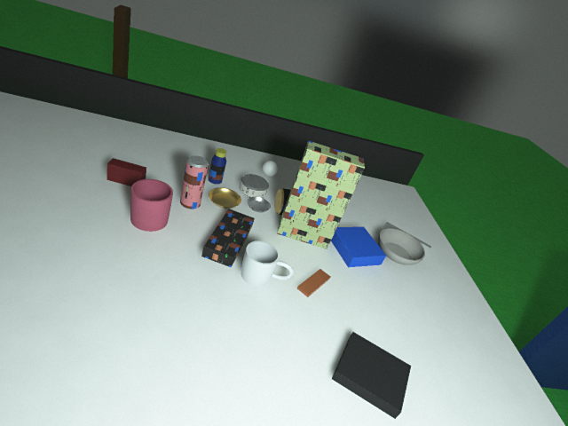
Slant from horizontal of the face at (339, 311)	0 deg
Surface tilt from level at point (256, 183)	1 deg
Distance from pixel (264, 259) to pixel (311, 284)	0.123 m
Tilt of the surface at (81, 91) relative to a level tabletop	90 deg
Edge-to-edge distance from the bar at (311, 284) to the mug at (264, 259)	0.031 m
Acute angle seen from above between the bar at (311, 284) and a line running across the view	51 deg
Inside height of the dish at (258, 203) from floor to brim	0.009 m
